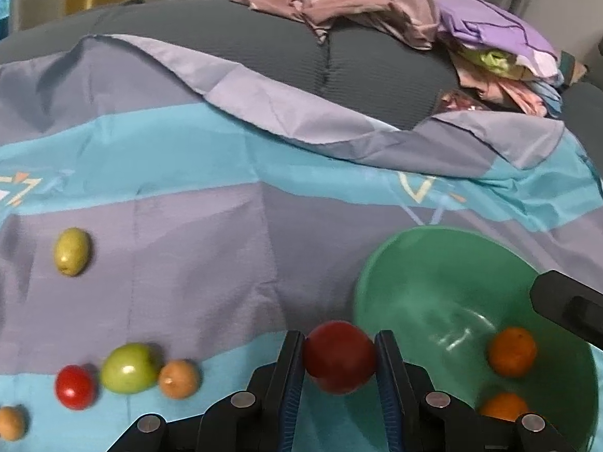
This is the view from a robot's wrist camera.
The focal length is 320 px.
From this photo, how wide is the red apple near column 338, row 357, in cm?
2.6 cm
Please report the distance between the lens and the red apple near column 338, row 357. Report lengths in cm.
11.0 cm
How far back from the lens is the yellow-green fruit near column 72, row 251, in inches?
8.0 in
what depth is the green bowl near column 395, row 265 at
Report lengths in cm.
24.2 cm
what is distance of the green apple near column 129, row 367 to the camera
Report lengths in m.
0.161 m
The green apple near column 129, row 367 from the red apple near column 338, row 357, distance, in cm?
14.6 cm
